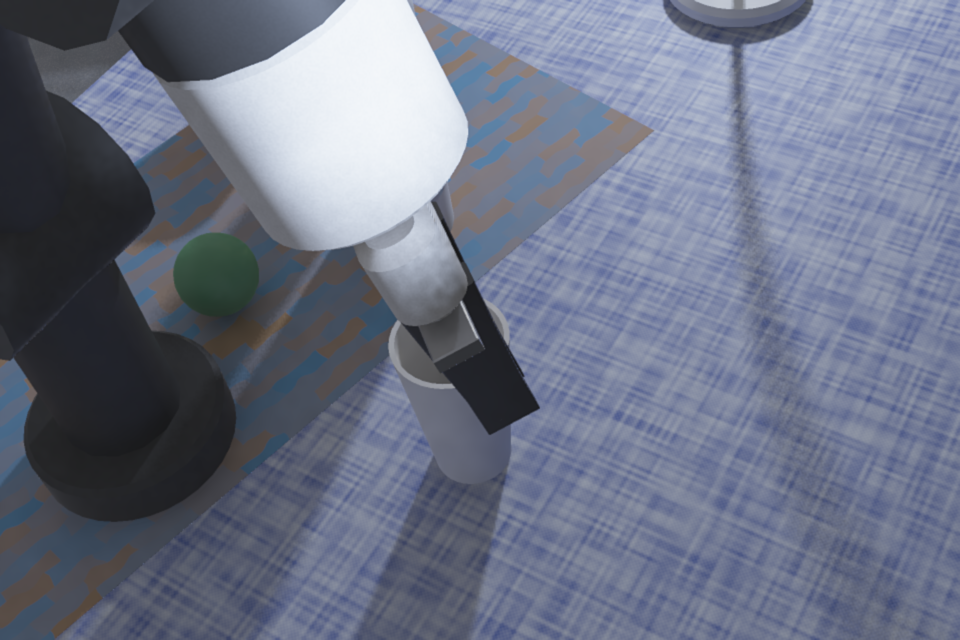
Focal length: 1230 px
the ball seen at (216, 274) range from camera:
80.2 cm.
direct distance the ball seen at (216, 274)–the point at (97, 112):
27.9 cm.
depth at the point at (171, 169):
94.6 cm.
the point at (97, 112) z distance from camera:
100.1 cm.
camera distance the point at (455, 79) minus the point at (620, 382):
20.3 cm.
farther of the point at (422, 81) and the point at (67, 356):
The point at (67, 356).
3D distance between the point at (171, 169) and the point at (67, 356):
31.3 cm.
